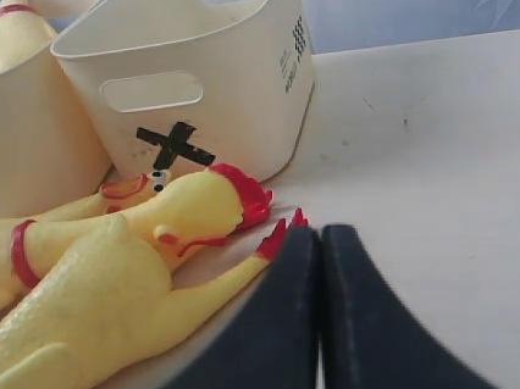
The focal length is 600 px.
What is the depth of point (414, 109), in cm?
55.4
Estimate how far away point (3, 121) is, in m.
0.44
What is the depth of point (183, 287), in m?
0.41
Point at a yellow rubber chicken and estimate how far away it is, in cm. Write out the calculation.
Pixel: (106, 310)
Edges: (66, 251), (157, 354)
Size in pixels = sqrt((157 - 66)^2 + (354 - 251)^2) = 137 px
Actual size: about 8.1 cm
Depth = focal length * actual size / size in pixels = 600 * 8.1 / 137 = 35.5 cm
